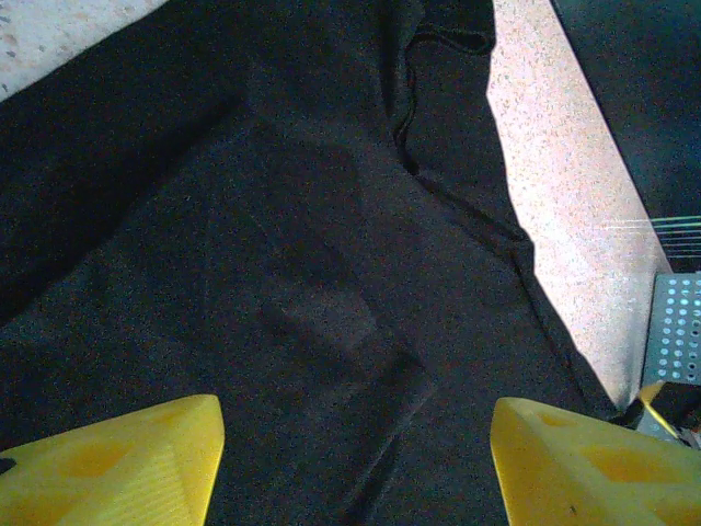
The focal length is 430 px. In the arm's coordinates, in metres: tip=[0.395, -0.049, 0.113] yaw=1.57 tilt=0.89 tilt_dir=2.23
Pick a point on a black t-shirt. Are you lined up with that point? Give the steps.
Black t-shirt: pixel (307, 273)
Where the gripper would land, going straight down: (182, 355)
Gap right in the image ≈ 0.058 m
Gap up in the image ≈ 0.031 m
Image right, in the arm's axes = (cos(yaw), sin(yaw)) = (cos(1.57), sin(1.57)) = (0.001, 1.000)
Image up, in the arm's axes = (-sin(yaw), cos(yaw)) = (-1.000, 0.001)
Move = gap right × image right + gap up × image up = 0.058 × (0.001, 1.000) + 0.031 × (-1.000, 0.001) = (-0.031, 0.058) m
Goal = tip + move = (0.395, -0.049) + (-0.031, 0.058) = (0.364, 0.009) m
Distance to move = √((-0.031)² + 0.058²) = 0.066 m
Lined up (within 0.02 m)? 0.066 ≥ 0.02, so no
